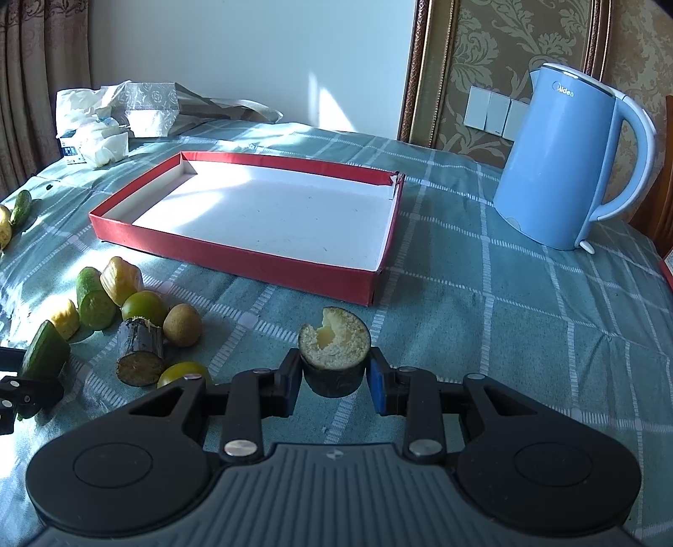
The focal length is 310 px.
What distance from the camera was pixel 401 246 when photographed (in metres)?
0.310

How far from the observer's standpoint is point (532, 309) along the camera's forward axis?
25.1 centimetres

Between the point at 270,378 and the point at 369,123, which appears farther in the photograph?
the point at 369,123

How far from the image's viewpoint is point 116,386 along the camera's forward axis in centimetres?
17.3

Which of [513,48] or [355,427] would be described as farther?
[513,48]

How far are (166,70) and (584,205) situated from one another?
113.0cm

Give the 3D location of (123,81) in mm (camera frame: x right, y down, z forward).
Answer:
(-786, -743, 805)

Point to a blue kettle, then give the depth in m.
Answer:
[563,164], 0.288 m

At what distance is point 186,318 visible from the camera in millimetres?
196

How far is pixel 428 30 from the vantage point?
1.473ft

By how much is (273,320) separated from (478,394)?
17.7 cm

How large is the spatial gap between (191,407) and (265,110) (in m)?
0.647

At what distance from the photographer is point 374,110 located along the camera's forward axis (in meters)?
0.679

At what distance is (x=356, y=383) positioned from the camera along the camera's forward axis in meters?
0.132

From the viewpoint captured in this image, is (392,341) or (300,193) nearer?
(392,341)

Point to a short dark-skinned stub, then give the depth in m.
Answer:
(334, 351), 0.130 m

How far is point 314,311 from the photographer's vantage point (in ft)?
0.791

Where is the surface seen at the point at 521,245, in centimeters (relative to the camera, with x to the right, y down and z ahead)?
(23.1, -4.2, 33.6)

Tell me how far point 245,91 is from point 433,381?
2.966 feet
